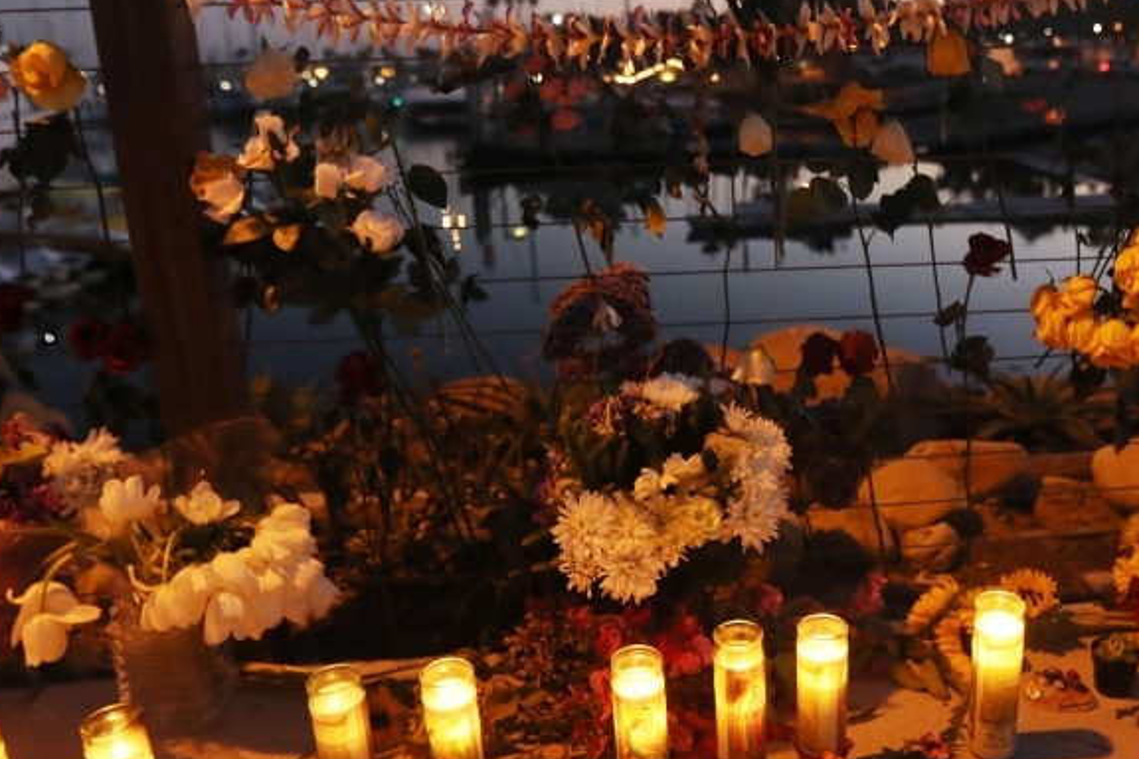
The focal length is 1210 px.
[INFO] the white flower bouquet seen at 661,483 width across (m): 0.281
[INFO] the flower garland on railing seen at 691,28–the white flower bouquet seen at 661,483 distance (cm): 58.8
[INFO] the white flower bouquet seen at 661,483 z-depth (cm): 136.1
